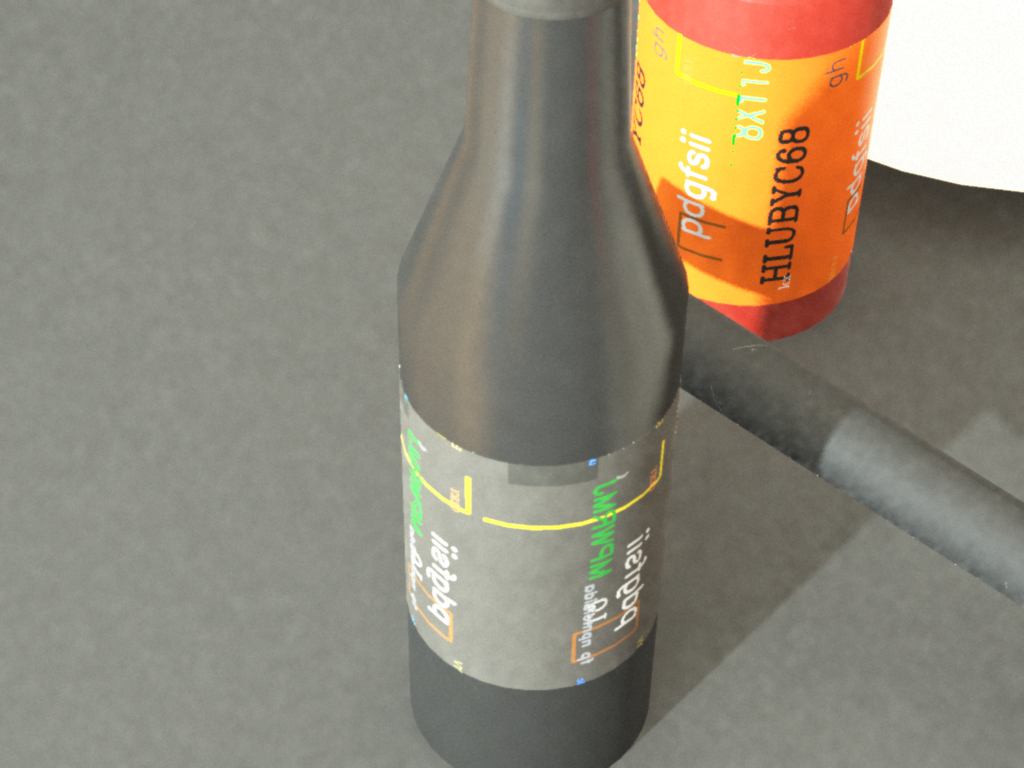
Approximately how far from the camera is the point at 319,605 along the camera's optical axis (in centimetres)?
56.2

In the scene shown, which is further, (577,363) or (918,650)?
(918,650)

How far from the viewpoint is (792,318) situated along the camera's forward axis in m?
0.630

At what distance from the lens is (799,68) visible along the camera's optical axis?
563 millimetres

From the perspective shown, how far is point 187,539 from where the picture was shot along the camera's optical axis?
577mm

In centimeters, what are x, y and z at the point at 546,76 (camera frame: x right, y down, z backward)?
(0.6, -5.5, -39.0)

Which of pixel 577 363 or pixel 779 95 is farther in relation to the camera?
pixel 779 95

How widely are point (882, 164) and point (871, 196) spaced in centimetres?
1.7

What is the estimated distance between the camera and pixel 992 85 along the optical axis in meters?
0.714

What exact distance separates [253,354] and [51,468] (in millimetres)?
68

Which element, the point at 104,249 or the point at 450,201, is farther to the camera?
the point at 104,249

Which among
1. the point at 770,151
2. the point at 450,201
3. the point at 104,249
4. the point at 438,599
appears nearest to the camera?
the point at 450,201

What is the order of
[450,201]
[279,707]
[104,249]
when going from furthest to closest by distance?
1. [104,249]
2. [279,707]
3. [450,201]

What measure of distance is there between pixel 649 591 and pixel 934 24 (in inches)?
12.55

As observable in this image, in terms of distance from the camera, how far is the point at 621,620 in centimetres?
48.7

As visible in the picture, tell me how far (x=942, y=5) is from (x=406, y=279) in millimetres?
367

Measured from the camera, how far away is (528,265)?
16.29 inches

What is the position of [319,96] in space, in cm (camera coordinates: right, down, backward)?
(-6.3, -9.4, -71.2)

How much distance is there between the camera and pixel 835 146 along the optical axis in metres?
0.588

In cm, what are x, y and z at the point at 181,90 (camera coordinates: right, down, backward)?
(-10.9, -9.6, -71.3)

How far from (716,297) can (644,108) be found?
6.0 centimetres

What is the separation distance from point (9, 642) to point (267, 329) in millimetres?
129

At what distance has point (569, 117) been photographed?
397mm
